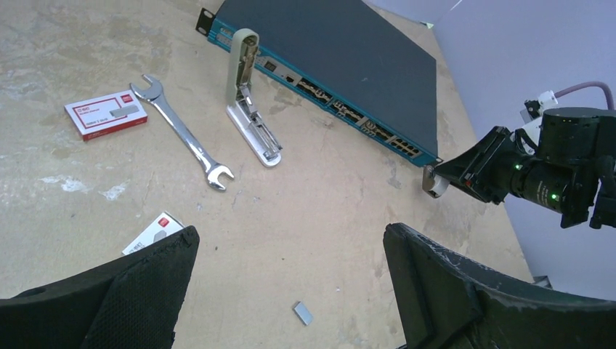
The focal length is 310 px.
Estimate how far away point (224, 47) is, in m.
0.465
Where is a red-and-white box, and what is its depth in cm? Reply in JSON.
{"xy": [106, 113], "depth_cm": 33.4}
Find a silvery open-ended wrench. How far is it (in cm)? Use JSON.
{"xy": [181, 131], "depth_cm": 38.3}
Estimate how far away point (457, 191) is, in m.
0.652
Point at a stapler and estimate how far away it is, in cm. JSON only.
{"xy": [248, 109], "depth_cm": 41.2}
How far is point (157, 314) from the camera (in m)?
0.107
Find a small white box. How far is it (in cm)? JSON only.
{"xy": [152, 233], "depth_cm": 31.6}
